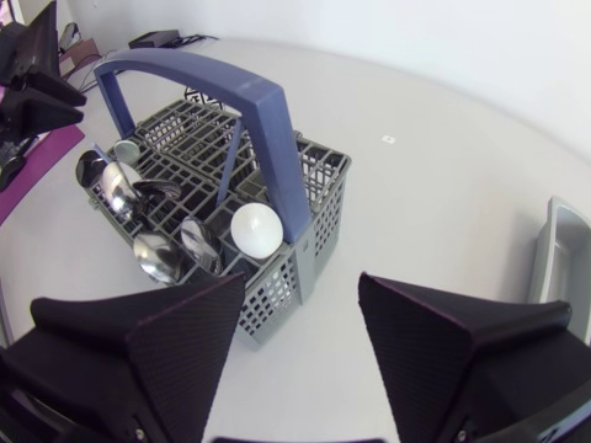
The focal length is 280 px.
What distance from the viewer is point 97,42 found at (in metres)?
1.36

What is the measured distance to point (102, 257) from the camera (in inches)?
11.98

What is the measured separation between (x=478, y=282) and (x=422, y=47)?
503 millimetres

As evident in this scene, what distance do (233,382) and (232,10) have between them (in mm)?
930

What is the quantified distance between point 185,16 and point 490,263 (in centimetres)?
116.4

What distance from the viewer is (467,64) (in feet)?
1.44

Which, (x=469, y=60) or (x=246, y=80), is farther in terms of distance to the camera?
(x=469, y=60)

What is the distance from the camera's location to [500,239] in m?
0.28

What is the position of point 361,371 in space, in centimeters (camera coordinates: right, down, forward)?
(5.7, 13.3, 21.8)

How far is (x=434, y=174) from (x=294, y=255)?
271mm

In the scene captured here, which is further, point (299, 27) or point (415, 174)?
point (299, 27)

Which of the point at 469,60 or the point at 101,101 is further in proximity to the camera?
the point at 101,101

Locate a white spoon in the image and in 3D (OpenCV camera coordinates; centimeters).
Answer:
[255,229], at (-2.0, 0.4, 14.0)

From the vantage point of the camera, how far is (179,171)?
0.669 ft

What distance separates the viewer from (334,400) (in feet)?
0.67

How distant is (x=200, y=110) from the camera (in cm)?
25.8

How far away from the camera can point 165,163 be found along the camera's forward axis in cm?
21.7

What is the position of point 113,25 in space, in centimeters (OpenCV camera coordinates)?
(-109.5, -113.5, 108.2)
